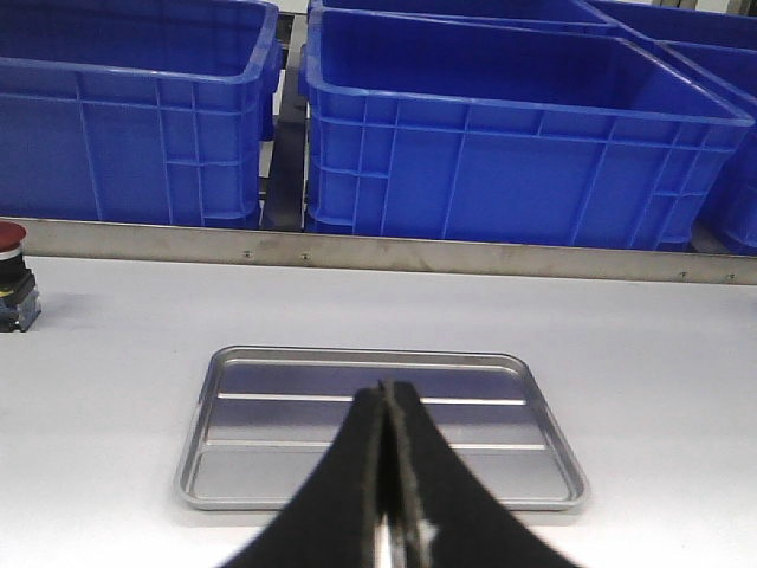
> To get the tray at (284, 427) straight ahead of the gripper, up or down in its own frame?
Go down.
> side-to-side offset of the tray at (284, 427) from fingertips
6.2 cm to the left, roughly.
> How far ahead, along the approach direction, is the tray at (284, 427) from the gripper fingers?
Around 21.7 cm forward.
